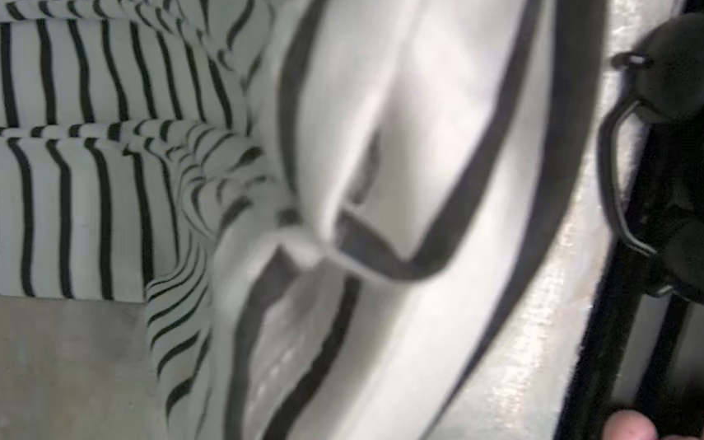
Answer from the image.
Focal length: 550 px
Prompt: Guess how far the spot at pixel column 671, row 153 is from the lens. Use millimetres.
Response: 220

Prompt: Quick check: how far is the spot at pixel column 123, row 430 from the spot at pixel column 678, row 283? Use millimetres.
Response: 234

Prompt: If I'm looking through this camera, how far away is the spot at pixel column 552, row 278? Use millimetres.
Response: 232

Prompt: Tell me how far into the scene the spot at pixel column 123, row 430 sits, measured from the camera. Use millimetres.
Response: 239

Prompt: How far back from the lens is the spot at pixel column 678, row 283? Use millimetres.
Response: 223

